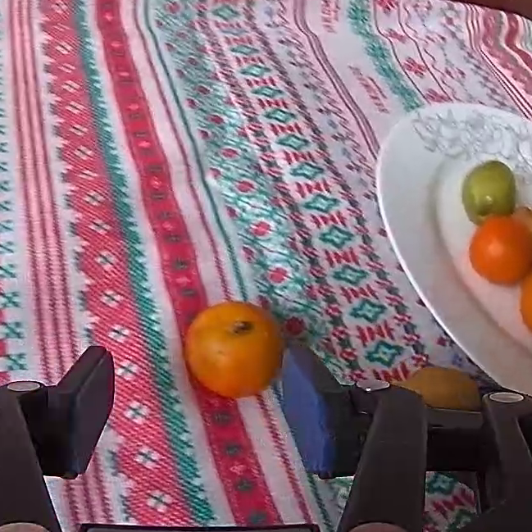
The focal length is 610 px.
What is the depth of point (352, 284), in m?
0.245
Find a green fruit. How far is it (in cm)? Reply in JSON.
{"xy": [488, 184], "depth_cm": 26.9}
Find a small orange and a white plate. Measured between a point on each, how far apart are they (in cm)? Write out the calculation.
Small orange: pixel (234, 340), depth ≈ 19.2 cm
White plate: pixel (425, 159), depth ≈ 29.8 cm
Gap across the image ≈ 12.4 cm
Depth gap = 29.8 − 19.2 = 10.6 cm
Straight-line distance = √(gap across the image² + depth gap²) = √(12.4² + 10.6²) = 16.3 cm
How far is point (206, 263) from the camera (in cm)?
23.7
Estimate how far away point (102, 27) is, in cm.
32.4
